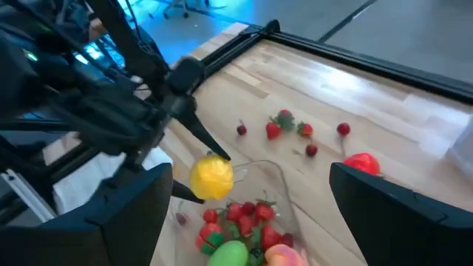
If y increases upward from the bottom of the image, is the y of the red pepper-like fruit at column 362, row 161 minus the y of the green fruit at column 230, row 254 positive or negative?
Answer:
positive
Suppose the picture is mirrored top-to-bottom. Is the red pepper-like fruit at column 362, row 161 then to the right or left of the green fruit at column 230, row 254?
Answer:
right
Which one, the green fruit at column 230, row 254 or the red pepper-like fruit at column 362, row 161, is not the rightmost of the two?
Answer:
the green fruit
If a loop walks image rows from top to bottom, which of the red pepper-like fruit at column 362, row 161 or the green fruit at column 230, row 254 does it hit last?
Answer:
the green fruit
